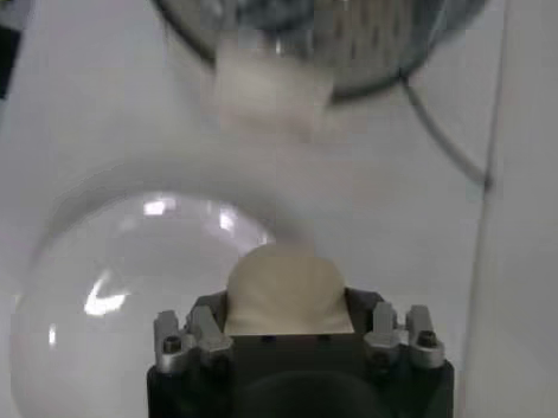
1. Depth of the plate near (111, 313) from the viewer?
about 41.9 centimetres
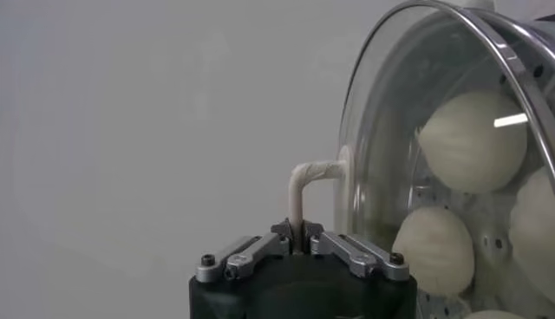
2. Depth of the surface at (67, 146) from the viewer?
about 49.7 centimetres
